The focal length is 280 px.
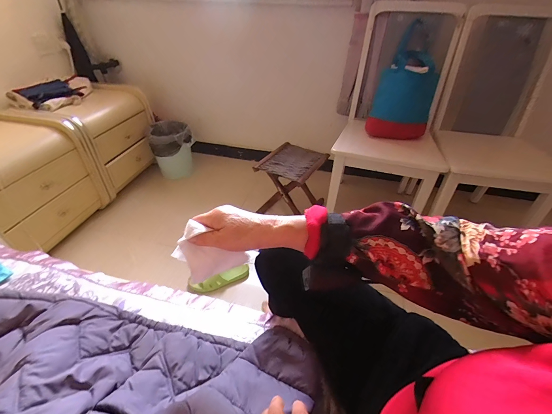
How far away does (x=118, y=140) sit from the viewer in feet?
4.453

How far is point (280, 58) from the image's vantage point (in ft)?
4.795

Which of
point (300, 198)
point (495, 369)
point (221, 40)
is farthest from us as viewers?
point (221, 40)

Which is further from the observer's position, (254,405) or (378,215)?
(254,405)

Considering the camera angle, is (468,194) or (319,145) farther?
(319,145)

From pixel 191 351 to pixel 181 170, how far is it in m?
1.296

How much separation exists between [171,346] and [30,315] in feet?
0.865

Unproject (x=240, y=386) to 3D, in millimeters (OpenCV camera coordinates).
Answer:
(-52, 263, 409)

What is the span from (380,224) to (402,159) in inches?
31.53

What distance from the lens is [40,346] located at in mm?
420

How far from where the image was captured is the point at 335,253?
347 mm

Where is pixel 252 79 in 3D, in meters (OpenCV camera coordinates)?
(-0.137, -0.741, 1.617)

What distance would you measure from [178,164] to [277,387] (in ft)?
4.577

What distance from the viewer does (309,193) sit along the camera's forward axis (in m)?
1.405

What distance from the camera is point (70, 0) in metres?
1.385

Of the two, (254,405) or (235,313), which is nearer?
(254,405)

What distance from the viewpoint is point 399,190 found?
5.123ft

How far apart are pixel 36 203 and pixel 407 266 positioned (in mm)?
1286

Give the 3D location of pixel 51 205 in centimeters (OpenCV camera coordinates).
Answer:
(-89.7, -0.5, 111.2)

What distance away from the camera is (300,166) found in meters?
1.267

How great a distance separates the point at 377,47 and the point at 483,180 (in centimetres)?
67.2

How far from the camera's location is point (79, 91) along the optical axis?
1.357m

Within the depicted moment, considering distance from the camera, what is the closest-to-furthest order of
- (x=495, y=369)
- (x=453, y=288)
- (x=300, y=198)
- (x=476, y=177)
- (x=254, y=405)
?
1. (x=495, y=369)
2. (x=453, y=288)
3. (x=254, y=405)
4. (x=476, y=177)
5. (x=300, y=198)
